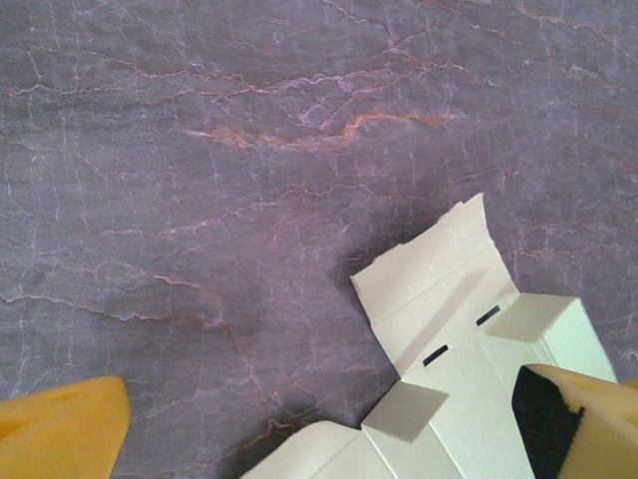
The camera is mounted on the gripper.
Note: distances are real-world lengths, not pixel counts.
From the spot at pixel (364,399), how far is the spot at pixel (314,148)?
Answer: Roughly 15.6 centimetres.
For this image, determine the depth of the spot at pixel (176,400).
Answer: Roughly 20.2 centimetres.
Say the depth of the spot at pixel (338,364).
Answer: Roughly 23.5 centimetres.
So how far is the spot at pixel (338,364) from the spot at pixel (495,26)?
Answer: Roughly 27.3 centimetres.
How much more depth does the spot at pixel (495,26) have than the spot at pixel (314,148)?
Answer: Roughly 5.8 centimetres.
What's the camera's distance to the spot at pixel (599,178)?
Answer: Roughly 32.9 centimetres.
